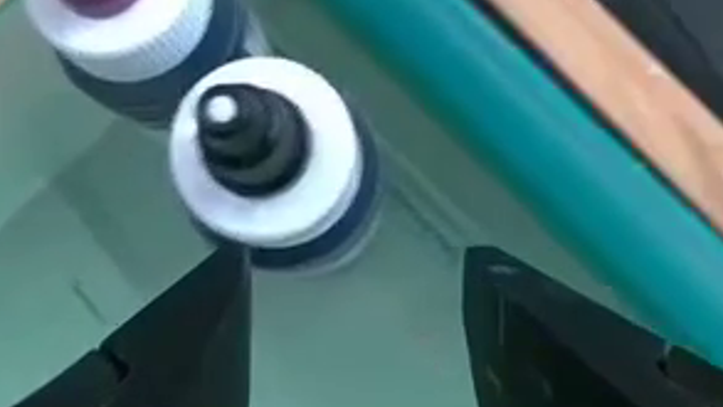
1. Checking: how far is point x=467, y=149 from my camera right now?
Around 20.9 cm.
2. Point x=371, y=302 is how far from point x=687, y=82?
It comes to 41.3 cm.
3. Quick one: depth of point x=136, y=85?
The camera is 12.7 cm from point x=136, y=85.
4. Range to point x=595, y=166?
Somewhere near 15.2 cm.
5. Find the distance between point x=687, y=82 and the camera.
54.7 cm.
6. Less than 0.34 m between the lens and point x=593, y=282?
Yes
